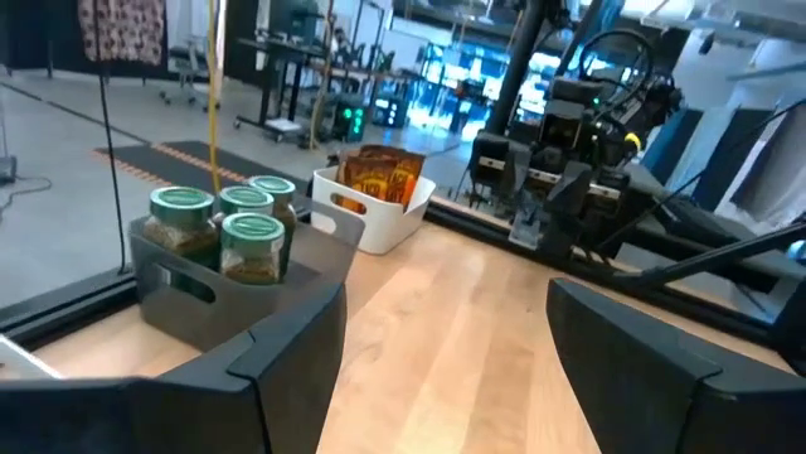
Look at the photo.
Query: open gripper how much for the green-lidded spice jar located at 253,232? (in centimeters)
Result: 4.2 centimeters.
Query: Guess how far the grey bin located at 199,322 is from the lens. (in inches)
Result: 12.4 inches.
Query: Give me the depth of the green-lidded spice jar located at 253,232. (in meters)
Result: 0.297 meters.
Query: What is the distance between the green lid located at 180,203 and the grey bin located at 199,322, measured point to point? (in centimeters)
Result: 9.2 centimeters.
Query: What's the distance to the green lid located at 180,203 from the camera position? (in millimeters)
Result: 304 millimeters.
